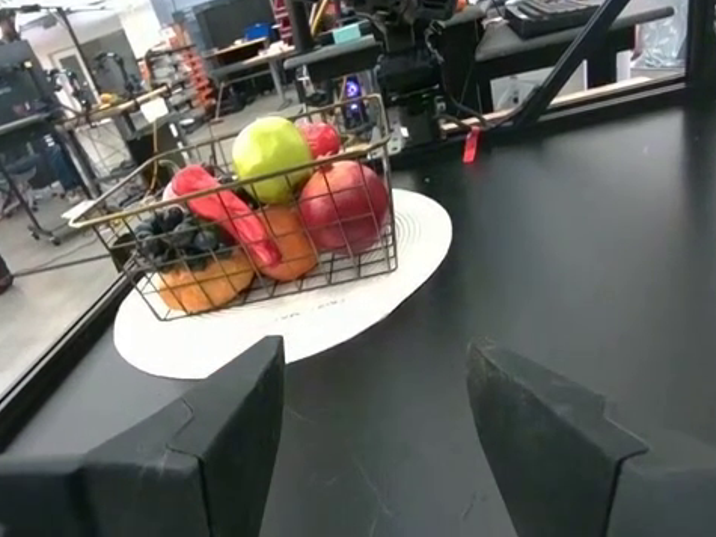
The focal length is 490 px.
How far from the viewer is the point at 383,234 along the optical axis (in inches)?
16.04

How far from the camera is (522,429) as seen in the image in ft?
0.268

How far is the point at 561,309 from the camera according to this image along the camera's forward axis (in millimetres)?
288

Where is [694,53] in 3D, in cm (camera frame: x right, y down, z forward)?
(36.4, -23.3, 54.4)

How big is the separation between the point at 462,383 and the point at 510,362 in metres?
0.180

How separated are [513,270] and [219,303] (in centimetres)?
22.7

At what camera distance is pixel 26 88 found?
3.456m

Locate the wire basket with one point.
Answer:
(297, 282)

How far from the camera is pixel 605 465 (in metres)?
0.062

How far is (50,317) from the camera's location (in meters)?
2.288

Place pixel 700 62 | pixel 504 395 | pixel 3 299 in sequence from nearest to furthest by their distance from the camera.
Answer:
pixel 504 395, pixel 700 62, pixel 3 299

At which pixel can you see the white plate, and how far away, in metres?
[332, 319], 0.340 metres

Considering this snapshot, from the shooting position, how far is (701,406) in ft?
0.718

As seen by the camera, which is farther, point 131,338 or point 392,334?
point 131,338

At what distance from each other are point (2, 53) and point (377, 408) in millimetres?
4273

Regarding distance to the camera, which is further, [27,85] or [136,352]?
[27,85]

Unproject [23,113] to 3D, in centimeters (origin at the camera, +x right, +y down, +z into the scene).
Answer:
(-250.0, -115.5, 349.3)

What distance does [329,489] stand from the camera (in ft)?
0.763

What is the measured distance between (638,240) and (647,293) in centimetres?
5.2
